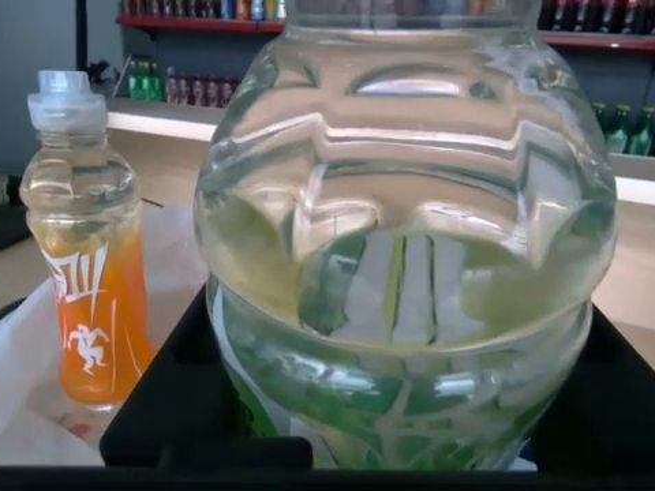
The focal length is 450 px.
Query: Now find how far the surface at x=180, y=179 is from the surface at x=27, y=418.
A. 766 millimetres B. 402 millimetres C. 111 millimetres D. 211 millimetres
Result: B
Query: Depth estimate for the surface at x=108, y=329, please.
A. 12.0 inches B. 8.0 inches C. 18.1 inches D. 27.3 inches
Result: A
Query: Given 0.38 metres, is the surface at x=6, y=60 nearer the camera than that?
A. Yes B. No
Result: B
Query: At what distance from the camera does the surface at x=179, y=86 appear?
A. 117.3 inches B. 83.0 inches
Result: B
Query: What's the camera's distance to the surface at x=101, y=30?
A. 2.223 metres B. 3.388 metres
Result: A
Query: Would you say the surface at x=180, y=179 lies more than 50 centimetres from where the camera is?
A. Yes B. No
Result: A
